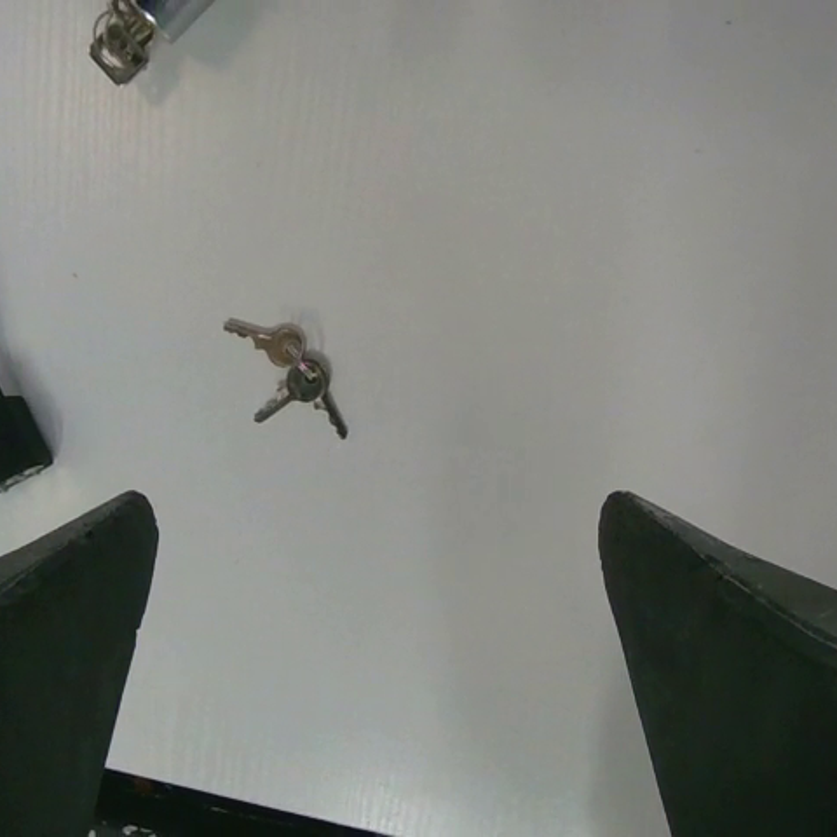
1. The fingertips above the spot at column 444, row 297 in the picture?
No
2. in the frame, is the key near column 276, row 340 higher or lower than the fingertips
Higher
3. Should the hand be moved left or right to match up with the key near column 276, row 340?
Left
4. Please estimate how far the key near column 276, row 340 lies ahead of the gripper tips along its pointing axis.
118 mm
